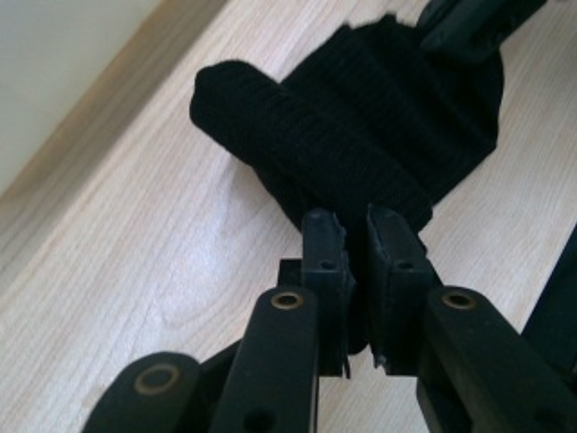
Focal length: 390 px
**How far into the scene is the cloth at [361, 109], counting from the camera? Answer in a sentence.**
The z-distance from the camera to the cloth at [361, 109] is 158 mm.

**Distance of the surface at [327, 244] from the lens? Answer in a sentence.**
The surface at [327, 244] has a depth from the camera of 84 mm.

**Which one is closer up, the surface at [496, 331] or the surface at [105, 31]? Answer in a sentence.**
Between the surface at [496, 331] and the surface at [105, 31], the one that comes first in depth is the surface at [496, 331].

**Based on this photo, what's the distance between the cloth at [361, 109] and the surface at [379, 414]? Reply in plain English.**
Straight-line distance, the cloth at [361, 109] to the surface at [379, 414]: 124 mm.

